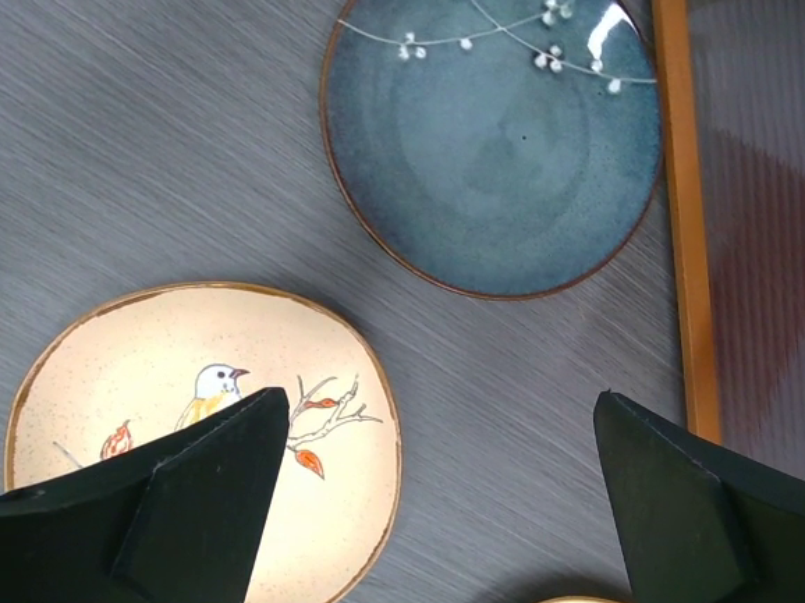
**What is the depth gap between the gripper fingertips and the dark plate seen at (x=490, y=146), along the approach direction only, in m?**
0.22 m

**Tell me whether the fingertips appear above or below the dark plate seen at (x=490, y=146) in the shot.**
below

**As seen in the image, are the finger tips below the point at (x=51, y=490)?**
no

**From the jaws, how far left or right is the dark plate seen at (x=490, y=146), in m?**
0.03 m to the right

